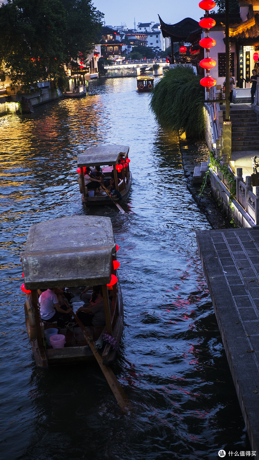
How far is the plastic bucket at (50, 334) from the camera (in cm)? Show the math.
Edges: (49, 328), (49, 345)
Actual span ≈ 29.8 cm
Apparent span = 345 − 328 = 17 px
Focal length ≈ 430 px
Distance from the camera = focal length × actual span / apparent span = 430 × 29.8 / 17 = 753.8 cm
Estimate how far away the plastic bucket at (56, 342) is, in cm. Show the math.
Edges: (49, 341), (65, 341)
Actual span ≈ 27.1 cm
Apparent span = 65 − 49 = 16 px
Distance from the camera = focal length × actual span / apparent span = 430 × 27.1 / 16 = 728.3 cm
